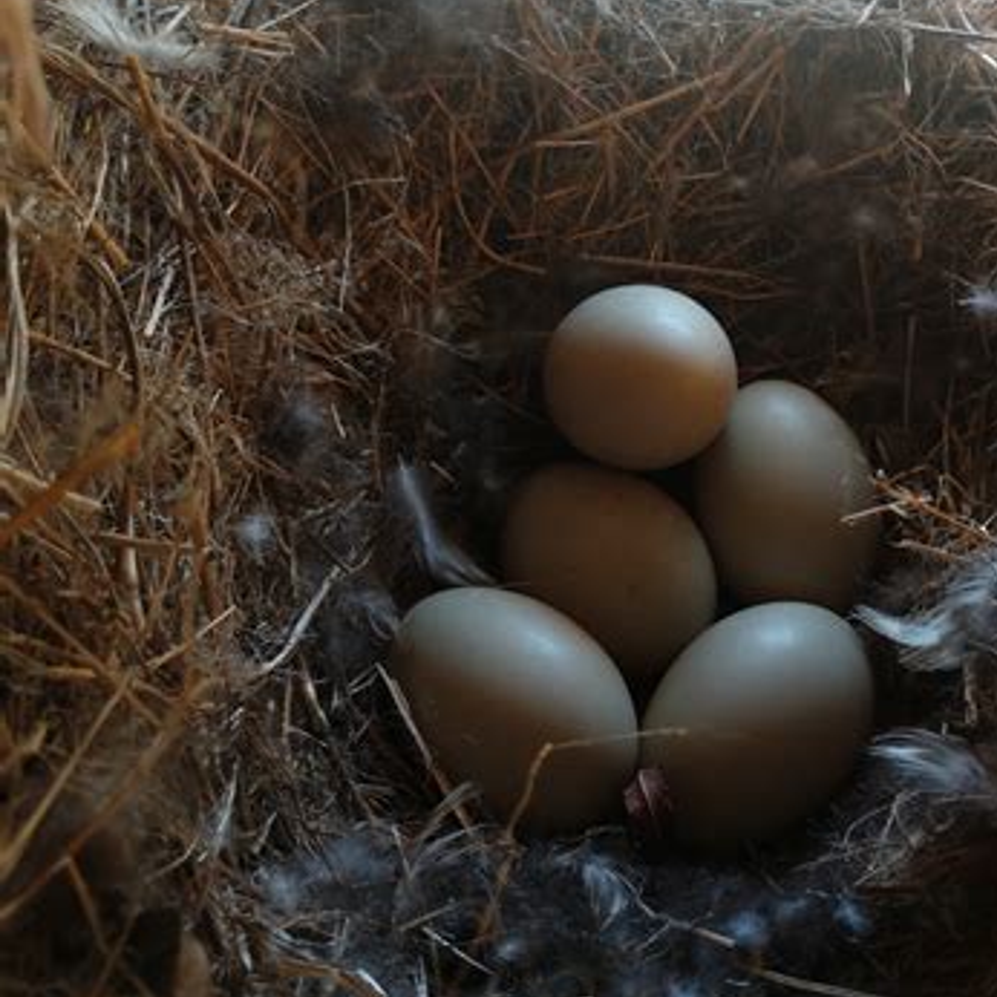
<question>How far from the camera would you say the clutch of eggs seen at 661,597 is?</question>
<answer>55.6 cm from the camera.</answer>
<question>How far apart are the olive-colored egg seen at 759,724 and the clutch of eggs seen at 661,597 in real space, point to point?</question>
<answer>They're about 4.4 cm apart.</answer>
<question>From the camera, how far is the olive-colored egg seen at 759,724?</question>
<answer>Somewhere near 52.4 cm.</answer>
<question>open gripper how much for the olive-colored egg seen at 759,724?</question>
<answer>The olive-colored egg seen at 759,724: about 4.2 cm.</answer>
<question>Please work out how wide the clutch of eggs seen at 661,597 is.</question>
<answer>Maybe 10.9 cm.</answer>
